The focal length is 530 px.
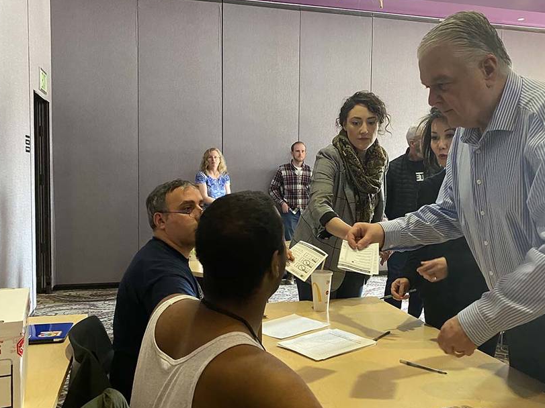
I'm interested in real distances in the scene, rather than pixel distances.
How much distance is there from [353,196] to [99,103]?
4309 millimetres

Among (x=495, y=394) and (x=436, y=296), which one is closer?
(x=495, y=394)

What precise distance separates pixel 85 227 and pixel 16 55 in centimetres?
250

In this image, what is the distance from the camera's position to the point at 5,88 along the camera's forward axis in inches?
141

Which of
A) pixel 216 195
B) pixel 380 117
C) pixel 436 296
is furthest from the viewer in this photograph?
pixel 216 195

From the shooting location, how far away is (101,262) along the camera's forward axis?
241 inches

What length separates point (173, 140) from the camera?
625 cm

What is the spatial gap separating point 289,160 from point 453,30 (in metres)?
5.28

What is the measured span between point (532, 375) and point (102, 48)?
18.8 feet

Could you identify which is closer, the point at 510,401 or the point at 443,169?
the point at 510,401

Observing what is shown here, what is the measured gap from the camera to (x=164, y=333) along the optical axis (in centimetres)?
99

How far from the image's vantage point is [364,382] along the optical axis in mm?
1443

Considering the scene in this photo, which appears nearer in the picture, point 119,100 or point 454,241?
point 454,241

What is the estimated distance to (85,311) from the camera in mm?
5005

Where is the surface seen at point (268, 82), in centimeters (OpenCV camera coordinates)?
(-5, -147, 646)

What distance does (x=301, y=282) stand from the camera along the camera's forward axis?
2565mm

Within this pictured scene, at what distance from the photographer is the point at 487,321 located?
3.95 feet

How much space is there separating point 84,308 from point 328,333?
3824 mm

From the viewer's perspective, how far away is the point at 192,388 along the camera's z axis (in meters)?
0.86

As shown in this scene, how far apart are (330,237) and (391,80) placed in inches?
191

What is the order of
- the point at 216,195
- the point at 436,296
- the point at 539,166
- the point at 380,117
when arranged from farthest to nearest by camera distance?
the point at 216,195, the point at 380,117, the point at 436,296, the point at 539,166

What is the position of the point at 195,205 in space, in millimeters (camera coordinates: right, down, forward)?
(-316, 7, 2215)

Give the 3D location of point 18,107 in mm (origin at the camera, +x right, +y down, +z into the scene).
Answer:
(-1849, -709, 4000)
